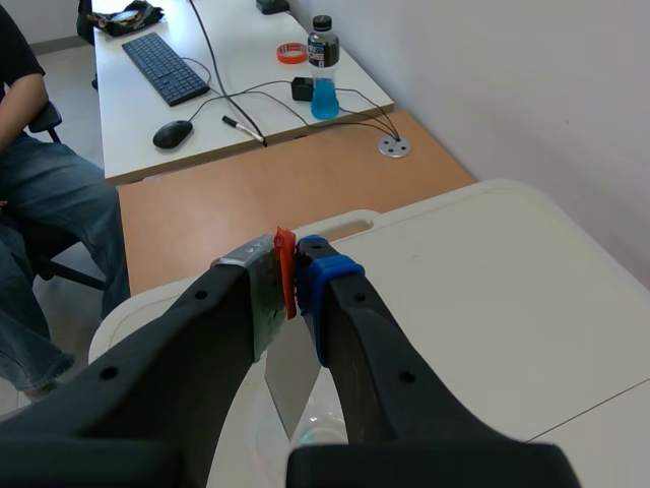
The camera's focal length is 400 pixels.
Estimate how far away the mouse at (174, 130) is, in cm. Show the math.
Real span ≈ 9.1 cm
Endpoints: (158, 147), (185, 120)
Apparent span = √((185 - 158)² + (147 - 120)²) = 38 px
Distance from the camera = focal length · real span / apparent span = 400 · 9.1 / 38 = 95.8 cm
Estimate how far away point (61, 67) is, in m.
2.539
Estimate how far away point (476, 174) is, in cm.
82.5
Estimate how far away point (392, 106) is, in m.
1.002
